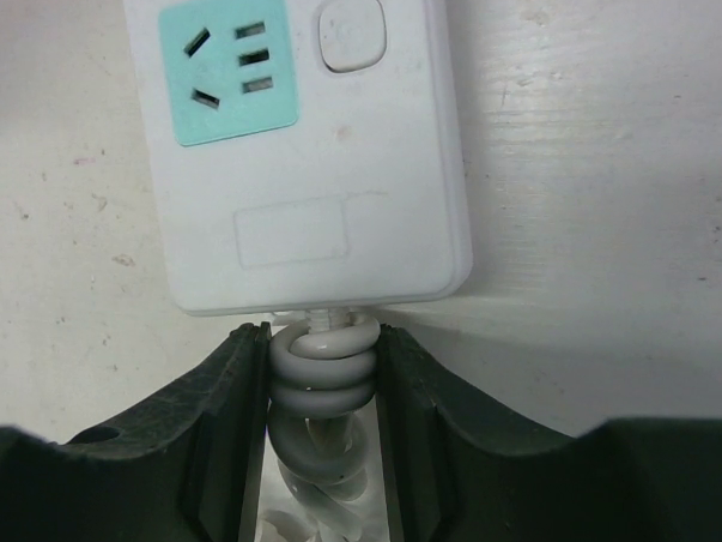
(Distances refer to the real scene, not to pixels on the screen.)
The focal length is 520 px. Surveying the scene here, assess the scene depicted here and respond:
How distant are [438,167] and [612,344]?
66 mm

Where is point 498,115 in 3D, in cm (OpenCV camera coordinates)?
(3.6, -4.0, 13.7)

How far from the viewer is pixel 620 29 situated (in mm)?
125

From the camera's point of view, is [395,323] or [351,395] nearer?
[351,395]

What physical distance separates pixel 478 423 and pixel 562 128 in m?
0.086

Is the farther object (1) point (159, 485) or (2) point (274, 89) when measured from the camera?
(2) point (274, 89)

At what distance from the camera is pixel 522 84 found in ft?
0.439

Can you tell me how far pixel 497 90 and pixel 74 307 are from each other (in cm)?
18.0

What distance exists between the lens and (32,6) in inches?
7.44

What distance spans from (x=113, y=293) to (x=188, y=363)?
43 millimetres

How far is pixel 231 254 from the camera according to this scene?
0.130m

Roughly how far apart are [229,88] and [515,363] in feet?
0.341

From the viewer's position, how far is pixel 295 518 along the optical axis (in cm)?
17.9

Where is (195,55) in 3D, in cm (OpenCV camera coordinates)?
(-4.0, -5.2, 12.4)

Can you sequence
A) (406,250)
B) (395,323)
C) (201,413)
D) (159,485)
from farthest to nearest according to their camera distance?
(395,323)
(406,250)
(201,413)
(159,485)

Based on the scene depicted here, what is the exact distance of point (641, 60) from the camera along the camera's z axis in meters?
0.124

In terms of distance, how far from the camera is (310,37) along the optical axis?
0.384 ft

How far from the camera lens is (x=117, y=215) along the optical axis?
19.0 cm

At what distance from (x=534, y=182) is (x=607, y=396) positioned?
59 millimetres

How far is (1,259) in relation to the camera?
8.62 inches

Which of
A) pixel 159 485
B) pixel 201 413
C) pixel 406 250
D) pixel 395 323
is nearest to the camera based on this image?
pixel 159 485

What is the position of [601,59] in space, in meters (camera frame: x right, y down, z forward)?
(0.058, -0.051, 0.127)
